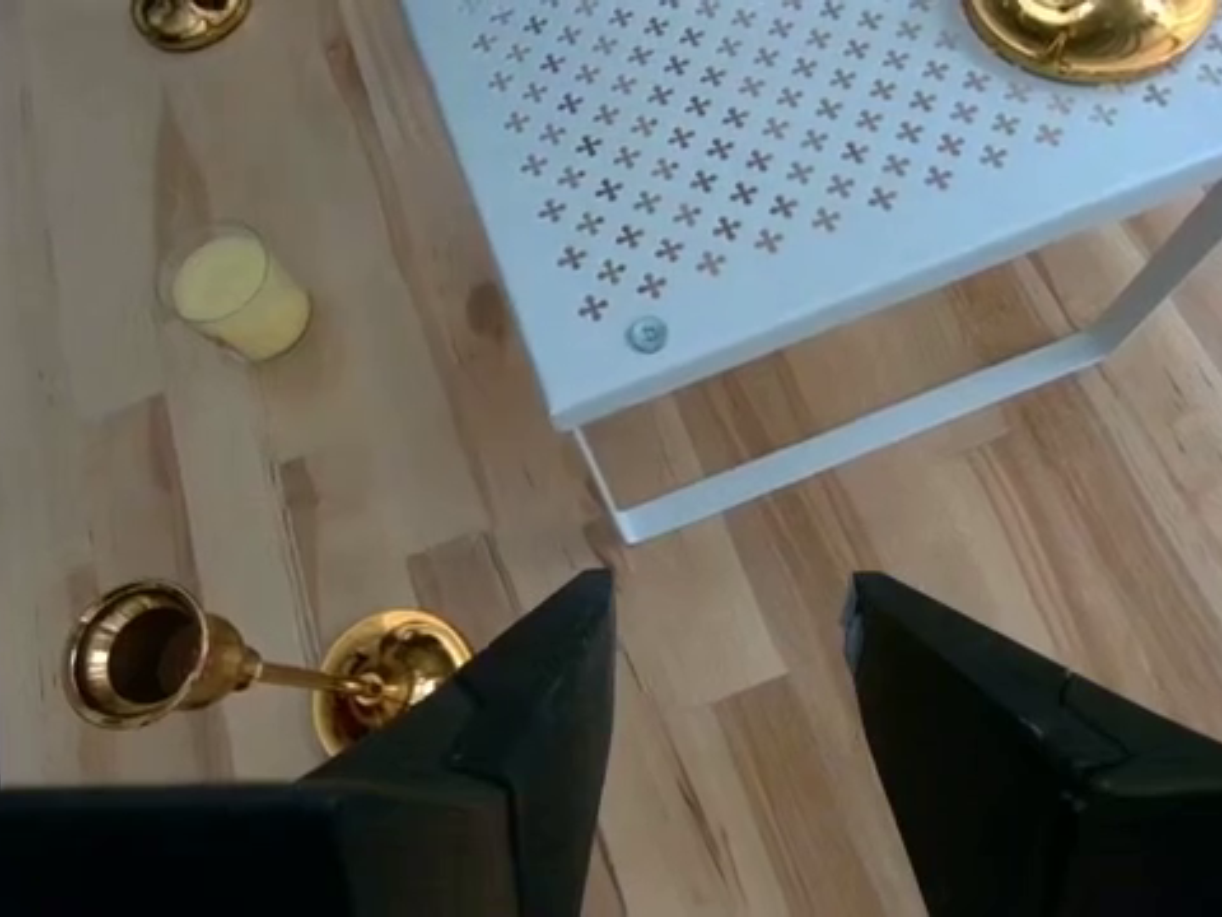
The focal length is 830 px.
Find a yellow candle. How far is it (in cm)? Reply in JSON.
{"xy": [240, 301], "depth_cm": 35.3}
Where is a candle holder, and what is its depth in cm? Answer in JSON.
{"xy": [161, 658], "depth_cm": 19.6}
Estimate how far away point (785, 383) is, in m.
0.368
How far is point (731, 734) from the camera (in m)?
0.322
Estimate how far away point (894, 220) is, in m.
0.211
